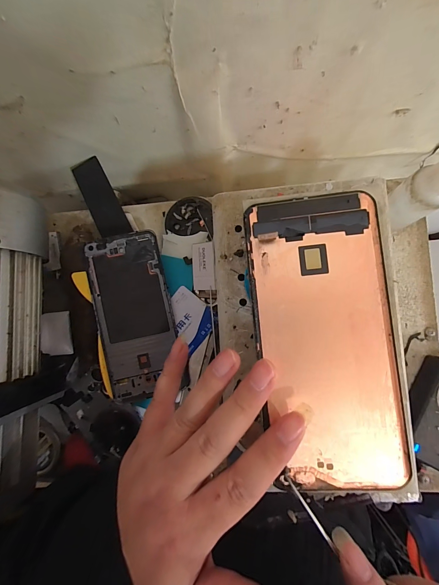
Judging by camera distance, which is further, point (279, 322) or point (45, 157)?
point (45, 157)

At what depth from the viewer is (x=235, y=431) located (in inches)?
5.79

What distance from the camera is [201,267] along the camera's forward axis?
0.276m

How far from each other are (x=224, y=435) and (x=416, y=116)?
345 mm

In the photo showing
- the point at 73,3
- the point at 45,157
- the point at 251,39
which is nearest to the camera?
the point at 73,3

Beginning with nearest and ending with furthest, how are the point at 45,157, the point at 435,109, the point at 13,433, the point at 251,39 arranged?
the point at 251,39
the point at 13,433
the point at 435,109
the point at 45,157

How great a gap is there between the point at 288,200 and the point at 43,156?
31.1 centimetres

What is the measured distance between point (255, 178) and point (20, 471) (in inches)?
16.19

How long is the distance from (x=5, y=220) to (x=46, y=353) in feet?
0.459

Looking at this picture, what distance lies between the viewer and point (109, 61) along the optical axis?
21.2 centimetres

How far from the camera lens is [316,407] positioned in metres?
0.154

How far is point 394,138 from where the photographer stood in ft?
1.009

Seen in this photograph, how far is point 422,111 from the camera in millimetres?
269

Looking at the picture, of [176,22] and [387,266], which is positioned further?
[176,22]

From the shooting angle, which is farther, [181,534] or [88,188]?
[88,188]

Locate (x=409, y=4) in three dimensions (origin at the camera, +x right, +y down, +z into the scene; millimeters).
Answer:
(124, -188, 180)

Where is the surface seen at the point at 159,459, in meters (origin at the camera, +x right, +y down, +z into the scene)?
(-0.035, 0.100, 0.164)

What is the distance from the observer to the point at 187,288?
11.21 inches

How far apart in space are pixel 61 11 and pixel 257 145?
0.199 m

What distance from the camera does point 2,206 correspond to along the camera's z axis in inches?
8.60

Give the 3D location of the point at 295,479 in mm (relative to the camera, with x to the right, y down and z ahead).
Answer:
(42, 103, 151)

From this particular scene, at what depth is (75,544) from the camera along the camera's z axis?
0.187m

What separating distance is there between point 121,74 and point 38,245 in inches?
6.39
